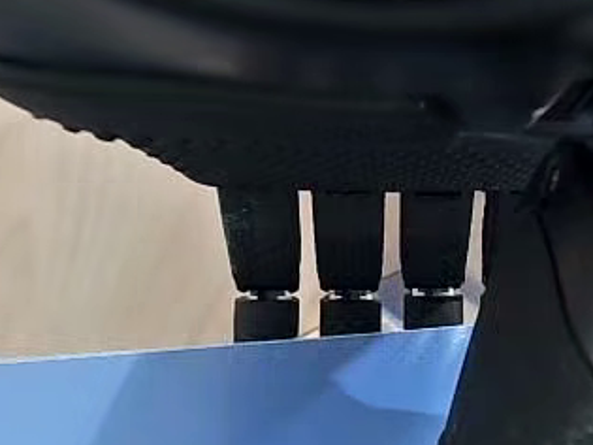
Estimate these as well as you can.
Estimate the real-world distance between the spot at (55,362) and the spot at (351,315).

~2.5 inches

For the spot at (55,362) and the spot at (351,315), whose distance to the camera is larger?

the spot at (351,315)

The spot at (332,155) and the spot at (443,240): distance?

~2.6 inches

Which one is less deep in the scene, the spot at (443,240) or the spot at (405,161)?

the spot at (405,161)

